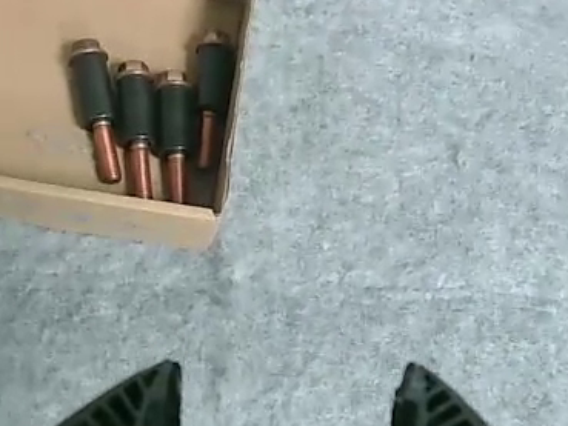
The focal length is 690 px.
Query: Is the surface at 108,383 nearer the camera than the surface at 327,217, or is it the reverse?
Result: surface at 108,383
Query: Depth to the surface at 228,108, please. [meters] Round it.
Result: 0.35
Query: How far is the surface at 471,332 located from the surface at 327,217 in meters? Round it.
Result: 0.09
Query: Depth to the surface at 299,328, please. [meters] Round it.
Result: 0.34
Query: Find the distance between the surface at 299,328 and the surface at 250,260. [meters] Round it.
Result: 0.04
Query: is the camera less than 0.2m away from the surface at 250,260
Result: no
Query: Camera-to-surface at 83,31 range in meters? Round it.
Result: 0.37
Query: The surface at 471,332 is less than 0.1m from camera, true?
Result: no
